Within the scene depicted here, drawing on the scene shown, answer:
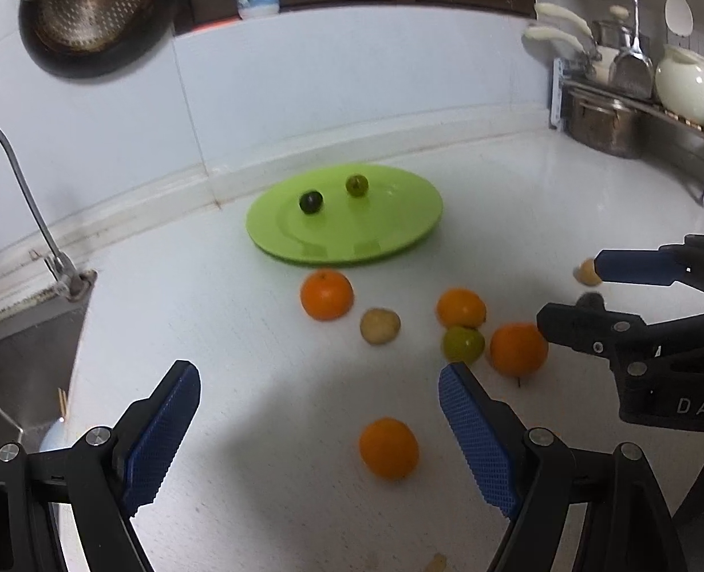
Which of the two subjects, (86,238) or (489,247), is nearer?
(489,247)

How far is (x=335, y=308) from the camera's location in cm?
26.3

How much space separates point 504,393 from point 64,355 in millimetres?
396

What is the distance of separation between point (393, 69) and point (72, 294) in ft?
1.85

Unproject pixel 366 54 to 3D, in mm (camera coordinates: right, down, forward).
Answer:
(29, -337, 436)

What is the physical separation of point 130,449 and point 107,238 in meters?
0.47

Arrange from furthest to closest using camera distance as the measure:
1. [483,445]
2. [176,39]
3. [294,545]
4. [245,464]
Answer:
[176,39]
[245,464]
[294,545]
[483,445]

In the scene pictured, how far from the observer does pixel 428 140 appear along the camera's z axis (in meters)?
0.55

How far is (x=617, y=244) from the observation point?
0.32 meters

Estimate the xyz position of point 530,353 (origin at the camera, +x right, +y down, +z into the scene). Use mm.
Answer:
(112, 42, 197)

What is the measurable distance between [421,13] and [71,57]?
1.640ft

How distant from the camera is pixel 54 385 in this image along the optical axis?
0.24 metres

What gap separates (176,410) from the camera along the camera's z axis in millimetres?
87

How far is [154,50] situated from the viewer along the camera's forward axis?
0.31 meters

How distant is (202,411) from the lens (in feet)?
0.71

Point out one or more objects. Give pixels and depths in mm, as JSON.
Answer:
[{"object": "green fruit", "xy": [356, 185], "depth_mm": 411}, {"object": "tap", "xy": [28, 202], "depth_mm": 267}, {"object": "dark plum", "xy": [311, 202], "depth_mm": 389}, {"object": "lime green plate", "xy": [398, 238], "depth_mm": 332}]

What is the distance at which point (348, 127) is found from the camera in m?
0.50

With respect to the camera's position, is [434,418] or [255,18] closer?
[434,418]
